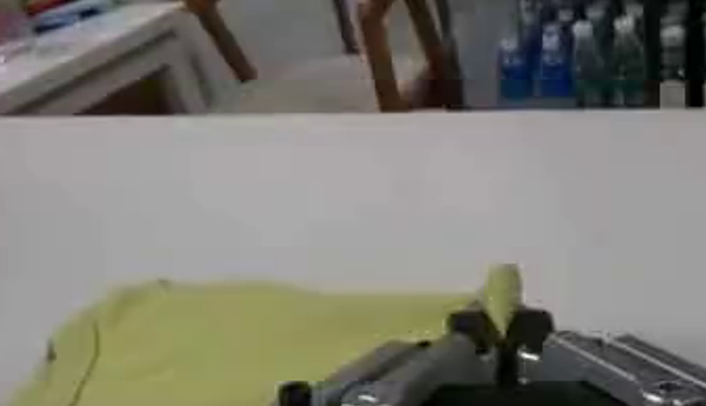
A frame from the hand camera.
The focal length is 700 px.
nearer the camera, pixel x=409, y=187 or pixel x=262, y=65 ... pixel x=409, y=187
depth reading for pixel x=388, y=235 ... 39 centimetres
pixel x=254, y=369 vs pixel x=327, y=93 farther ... pixel x=327, y=93
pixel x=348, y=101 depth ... 149 centimetres
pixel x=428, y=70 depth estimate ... 151 centimetres
